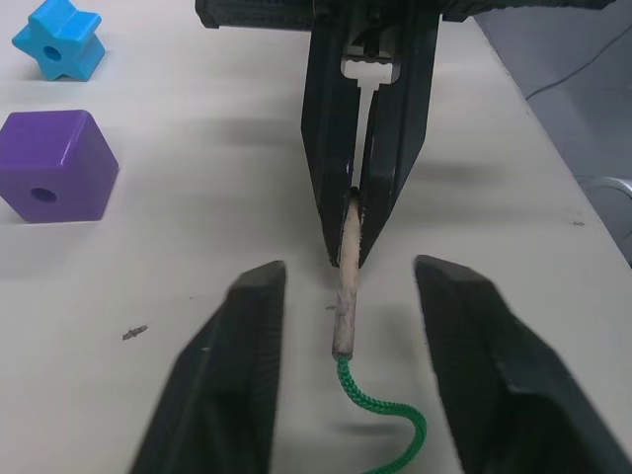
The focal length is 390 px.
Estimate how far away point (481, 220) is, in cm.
14.5
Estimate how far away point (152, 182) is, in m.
0.157
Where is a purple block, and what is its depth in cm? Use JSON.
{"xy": [57, 162], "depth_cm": 12.3}
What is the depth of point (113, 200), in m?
0.151
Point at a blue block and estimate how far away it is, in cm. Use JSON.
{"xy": [57, 37], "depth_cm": 18.1}
